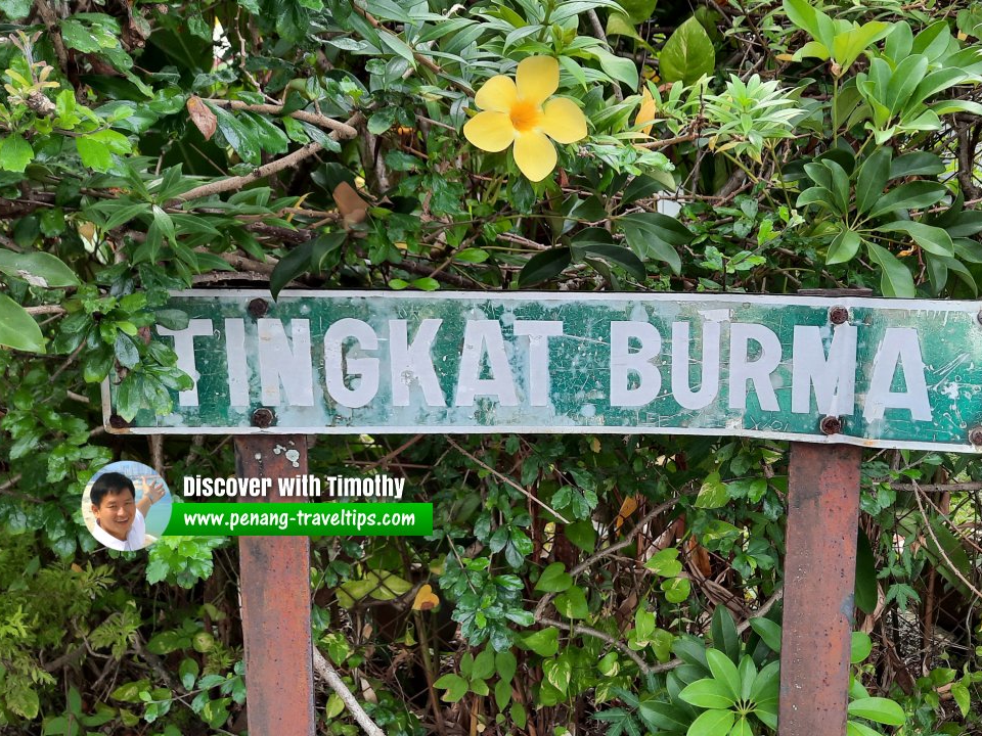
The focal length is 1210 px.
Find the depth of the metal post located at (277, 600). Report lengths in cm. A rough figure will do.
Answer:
around 104 centimetres
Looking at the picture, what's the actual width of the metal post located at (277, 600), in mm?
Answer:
around 57 millimetres
